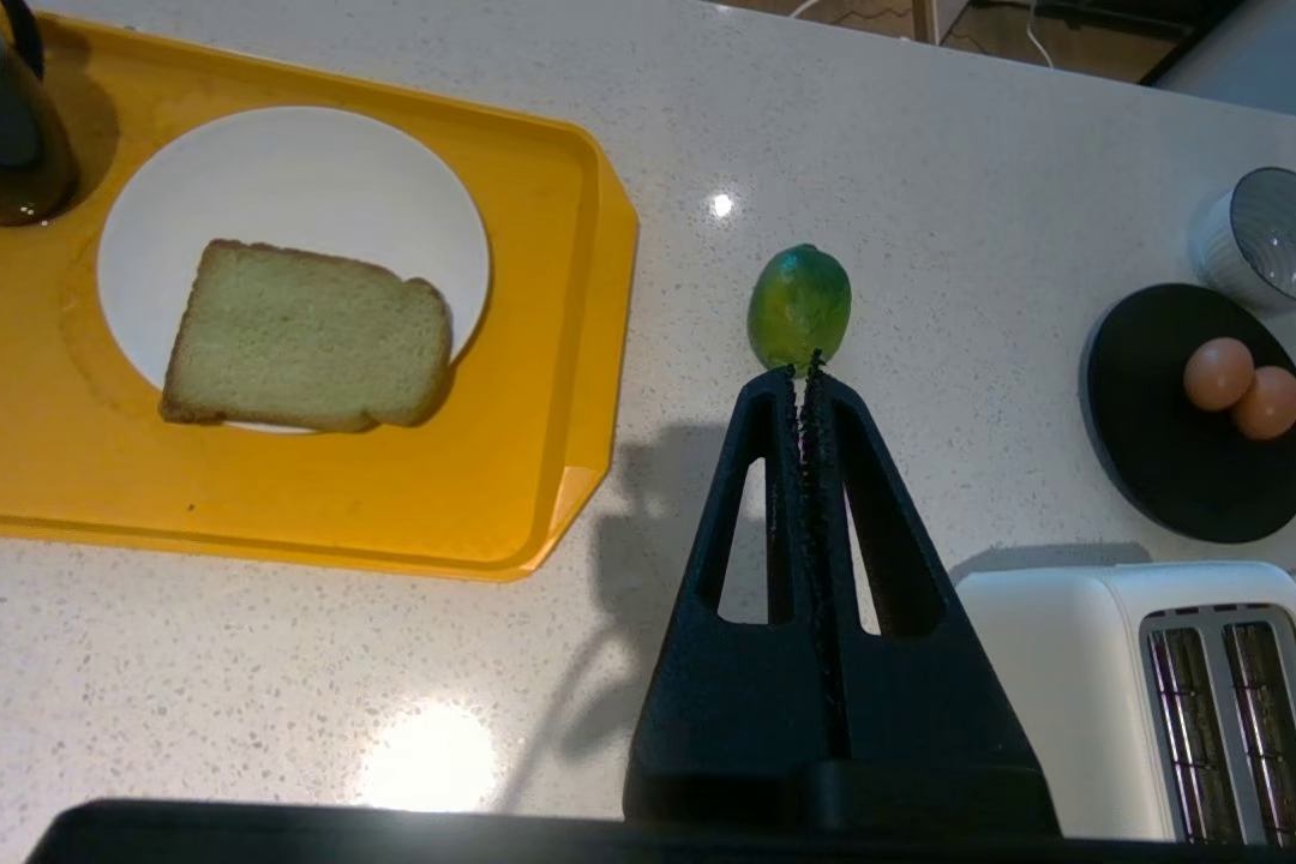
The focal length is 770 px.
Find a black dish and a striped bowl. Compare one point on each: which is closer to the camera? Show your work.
Black dish: at (1162, 479), depth ~ 55.4 cm
Striped bowl: at (1276, 247), depth ~ 61.0 cm
Compare the depths: 55.4 < 61.0
Closer: black dish
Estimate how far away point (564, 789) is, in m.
0.422
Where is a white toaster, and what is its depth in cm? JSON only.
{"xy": [1175, 684], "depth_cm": 35.5}
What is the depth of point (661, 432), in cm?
48.6
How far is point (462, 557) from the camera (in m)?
0.438
